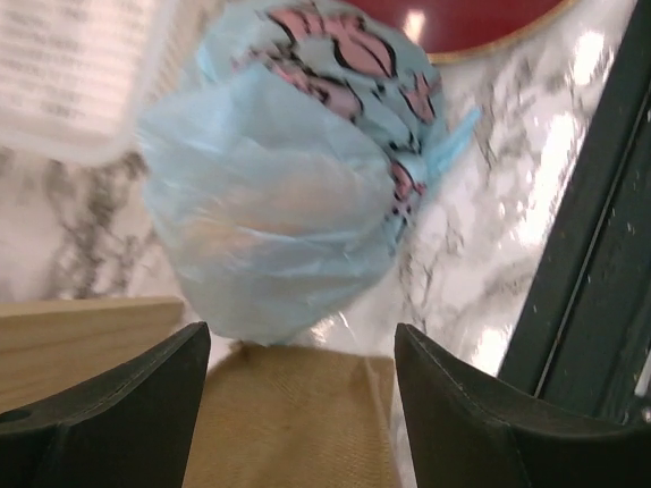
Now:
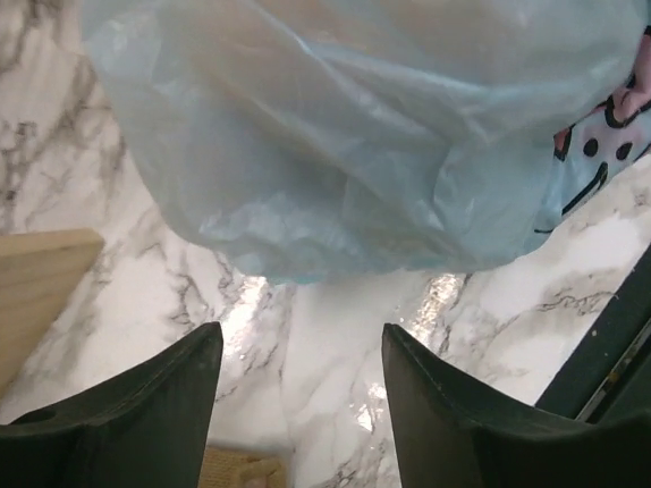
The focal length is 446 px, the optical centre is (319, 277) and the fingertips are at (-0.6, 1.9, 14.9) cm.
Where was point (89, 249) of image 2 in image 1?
[172, 307]
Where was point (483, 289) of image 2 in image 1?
[442, 289]
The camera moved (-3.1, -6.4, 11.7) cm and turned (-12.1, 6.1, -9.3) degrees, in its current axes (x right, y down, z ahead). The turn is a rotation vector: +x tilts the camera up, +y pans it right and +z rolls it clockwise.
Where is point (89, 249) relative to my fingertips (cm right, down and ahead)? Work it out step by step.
Match in image 1: (172, 307)
Lens distortion: small
Corrected for the turn = (172, 307) rotated by (12.1, -6.1, 9.3) degrees = (119, 182)
Disparity in y = 182 - 249 = -67 px
Pixels from centre = 182 - 277 = -95 px
Depth = (focal length * move down - pixels from centre * move ahead) / disparity = (446 * (-6.4) - (-95) * 11.7) / (-67) = (-2854.4 - (-1111.5)) / (-67) = -1742.9 / (-67) = 26.0 cm
Right of the camera ≈ -13.6 cm
Down from the camera ≈ -1.7 cm
Offset = (right, down, depth) - fingertips = (-13.6, -1.7, 26.0) - (-0.6, 1.9, 14.9) = (-13.0, -3.6, 11.1) cm
If I closed now, would that point be between the fingertips? no
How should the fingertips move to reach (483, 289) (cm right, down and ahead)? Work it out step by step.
Match in image 1: (442, 289)
Lens distortion: small
Corrected for the turn = (442, 289) rotated by (12.1, -6.1, 9.3) degrees = (398, 211)
Disparity in x = 398 - 483 = -85 px
Pixels from centre = 398 - 319 = 79 px
Depth = (focal length * move right - pixels from centre * move ahead) / disparity = (446 * (-3.1) - 79 * 11.7) / (-85) = (-1382.6 - 924.3) / (-85) = -2306.9 / (-85) = 27.1 cm
Right of the camera = (x - centre x) * depth / focal length = (483 - 319) * 27.1 / 446 = 10.0 cm
Down from the camera = (y - centre y) * depth / focal length = (289 - 277) * 27.1 / 446 = 0.7 cm
Offset = (right, down, depth) - fingertips = (10.0, 0.7, 27.1) - (-0.6, 1.9, 14.9) = (10.6, -1.2, 12.2) cm
If I closed now, would that point be between the fingertips? no
